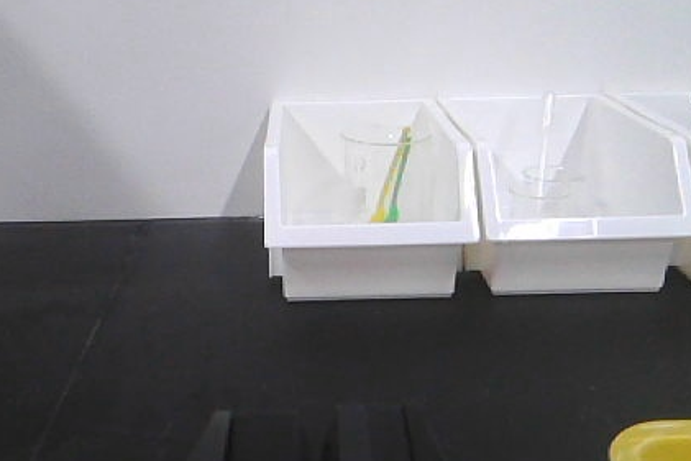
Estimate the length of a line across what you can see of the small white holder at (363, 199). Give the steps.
Physical size ≈ 15.3 cm
Edges: (264, 201), (474, 198)
Apparent size = √((474 − 264)² + (201 − 198)²) = 210 px
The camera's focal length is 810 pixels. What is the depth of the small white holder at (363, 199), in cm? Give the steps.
Depth = focal length × physical size ÷ apparent size = 810 × 15.3 ÷ 210 = 59.0 cm
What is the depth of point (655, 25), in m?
0.75
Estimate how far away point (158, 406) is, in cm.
48.5
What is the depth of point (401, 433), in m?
0.10
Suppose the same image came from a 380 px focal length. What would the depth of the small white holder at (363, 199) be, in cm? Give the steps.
Depth = focal length × physical size ÷ apparent size = 380 × 15.3 ÷ 210 = 27.7 cm
